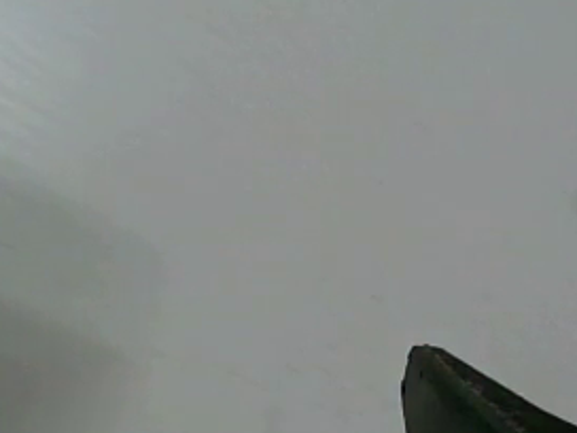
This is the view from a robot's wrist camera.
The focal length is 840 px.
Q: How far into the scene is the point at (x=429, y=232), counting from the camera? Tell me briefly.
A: 301 millimeters from the camera.
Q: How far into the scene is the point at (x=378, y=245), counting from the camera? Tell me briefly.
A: 282 millimeters from the camera.
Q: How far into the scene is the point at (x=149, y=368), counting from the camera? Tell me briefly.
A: 220 millimeters from the camera.
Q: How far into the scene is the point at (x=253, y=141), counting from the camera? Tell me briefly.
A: 235 millimeters from the camera.
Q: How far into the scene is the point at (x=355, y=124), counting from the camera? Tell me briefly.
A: 264 millimeters from the camera.
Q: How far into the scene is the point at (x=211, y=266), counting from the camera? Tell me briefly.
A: 230 millimeters from the camera.
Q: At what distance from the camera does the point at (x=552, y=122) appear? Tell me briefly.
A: About 350 millimeters.
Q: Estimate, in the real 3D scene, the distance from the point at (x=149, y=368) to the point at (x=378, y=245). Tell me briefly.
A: Approximately 96 millimeters.
